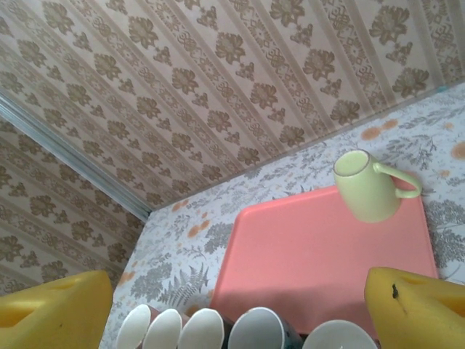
- what sideways move puts the gripper in line with the mug near <370, 194> in centimeters?
- 20.3 centimeters right
- For the next grasp on the tray near <299, 258>, shift left or shift right?
- right
- From the tips of the fingers, how far forward along the approach axis is the tray near <299, 258> in centimeters?
- 32.1 centimeters
